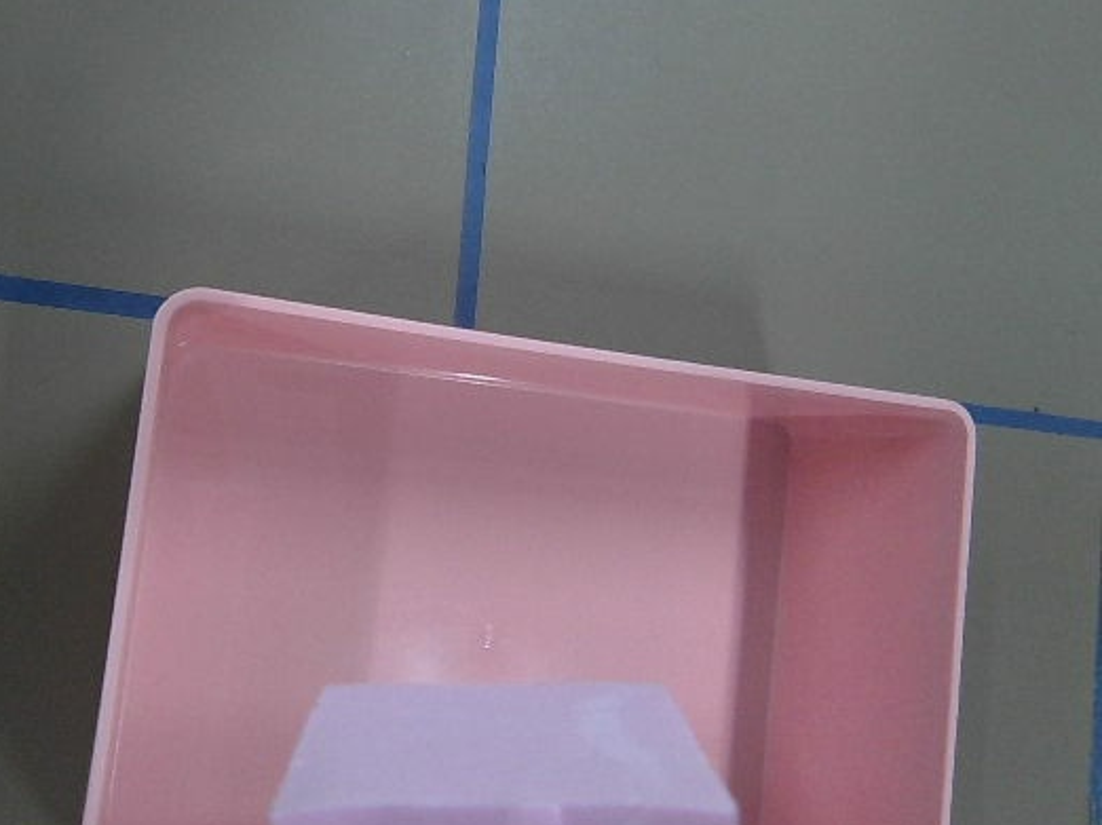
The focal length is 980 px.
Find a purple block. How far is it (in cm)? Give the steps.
Pixel: (545, 769)
Opposite edges: (288, 769), (710, 769)
Size in pixels = 710 - 288 = 422 px
Real size ~ 6.9 cm
Distance from the camera = focal length * real size / size in pixels = 980 * 6.9 / 422 = 16.0 cm
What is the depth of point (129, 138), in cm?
40.7
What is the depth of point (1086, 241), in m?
0.560
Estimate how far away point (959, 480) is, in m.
0.401
